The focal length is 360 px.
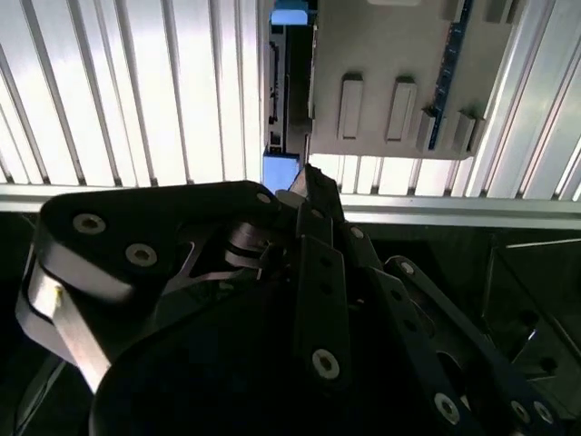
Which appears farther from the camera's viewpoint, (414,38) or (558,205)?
(558,205)

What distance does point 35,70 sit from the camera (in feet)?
1.071

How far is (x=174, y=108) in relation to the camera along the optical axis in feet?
1.131

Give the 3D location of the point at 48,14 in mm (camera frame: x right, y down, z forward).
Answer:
(-205, -171, 302)

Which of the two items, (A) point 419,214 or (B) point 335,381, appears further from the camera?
(A) point 419,214

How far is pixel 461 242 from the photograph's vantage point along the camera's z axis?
1371 millimetres

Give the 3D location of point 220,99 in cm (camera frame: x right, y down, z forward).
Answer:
(-6.5, -11.0, 33.9)

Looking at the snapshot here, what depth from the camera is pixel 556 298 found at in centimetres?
136.7

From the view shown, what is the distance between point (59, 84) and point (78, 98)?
19mm

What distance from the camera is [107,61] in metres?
0.322

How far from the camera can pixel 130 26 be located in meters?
0.307

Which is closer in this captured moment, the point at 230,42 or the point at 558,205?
the point at 230,42

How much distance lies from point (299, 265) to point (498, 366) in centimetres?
5.8

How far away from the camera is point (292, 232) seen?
0.114 m

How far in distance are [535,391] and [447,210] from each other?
33.4 cm

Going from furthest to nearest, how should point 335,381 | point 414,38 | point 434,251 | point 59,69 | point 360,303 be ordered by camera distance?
point 434,251 → point 59,69 → point 414,38 → point 360,303 → point 335,381

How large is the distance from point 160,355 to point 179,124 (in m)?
0.326

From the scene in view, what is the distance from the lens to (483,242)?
136.7 cm

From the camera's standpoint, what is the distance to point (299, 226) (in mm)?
111

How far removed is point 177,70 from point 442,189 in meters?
0.291

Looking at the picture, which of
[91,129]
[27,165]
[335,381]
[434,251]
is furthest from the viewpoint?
[434,251]

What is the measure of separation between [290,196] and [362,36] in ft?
0.727

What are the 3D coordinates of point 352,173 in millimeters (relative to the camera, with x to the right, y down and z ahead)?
(66, -45, 376)
